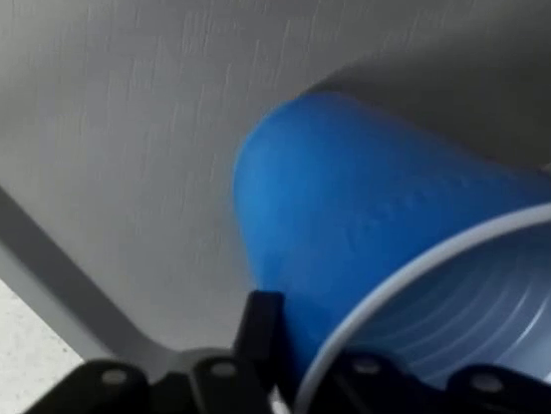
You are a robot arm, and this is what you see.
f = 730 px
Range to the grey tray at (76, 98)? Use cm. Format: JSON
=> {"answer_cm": 25.0}
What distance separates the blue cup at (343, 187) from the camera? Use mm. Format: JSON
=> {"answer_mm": 165}
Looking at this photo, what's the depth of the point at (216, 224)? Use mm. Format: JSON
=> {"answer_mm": 276}
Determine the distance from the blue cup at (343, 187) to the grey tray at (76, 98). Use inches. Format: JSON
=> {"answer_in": 4.9}
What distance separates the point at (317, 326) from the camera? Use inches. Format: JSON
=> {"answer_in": 5.5}
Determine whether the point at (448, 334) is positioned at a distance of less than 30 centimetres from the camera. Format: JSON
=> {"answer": true}
